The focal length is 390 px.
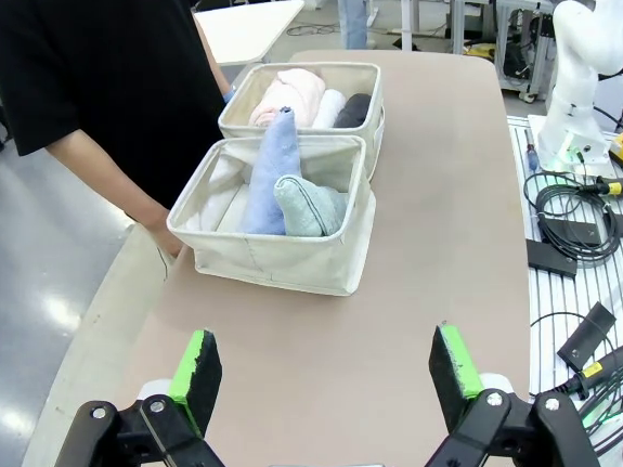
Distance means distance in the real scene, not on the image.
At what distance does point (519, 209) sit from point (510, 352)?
0.274 m

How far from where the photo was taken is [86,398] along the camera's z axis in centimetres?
144.1

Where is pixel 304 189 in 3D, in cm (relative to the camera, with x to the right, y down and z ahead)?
(-0.8, -5.7, 50.0)

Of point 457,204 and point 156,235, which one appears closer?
point 457,204

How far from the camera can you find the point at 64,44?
493mm

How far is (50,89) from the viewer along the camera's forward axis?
0.506 metres

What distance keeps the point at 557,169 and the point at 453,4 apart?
1747 millimetres

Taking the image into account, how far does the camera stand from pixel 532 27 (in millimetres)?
2114

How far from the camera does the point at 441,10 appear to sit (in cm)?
330.9

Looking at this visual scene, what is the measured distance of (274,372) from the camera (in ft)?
1.731

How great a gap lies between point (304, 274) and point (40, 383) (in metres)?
1.766

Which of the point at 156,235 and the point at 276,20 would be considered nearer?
the point at 156,235

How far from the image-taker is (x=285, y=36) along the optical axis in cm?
356.6

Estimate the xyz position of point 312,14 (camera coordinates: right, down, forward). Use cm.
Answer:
(0.8, -241.6, 387.5)

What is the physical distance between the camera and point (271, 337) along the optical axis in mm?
562

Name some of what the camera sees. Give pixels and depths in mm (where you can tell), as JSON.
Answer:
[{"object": "tabletop", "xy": [437, 238], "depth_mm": 625}, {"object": "light blue towel", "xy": [272, 174]}, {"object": "mint-green towel", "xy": [309, 205], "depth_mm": 504}]

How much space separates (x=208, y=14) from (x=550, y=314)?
176.8 centimetres

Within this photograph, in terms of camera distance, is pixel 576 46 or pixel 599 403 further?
pixel 576 46
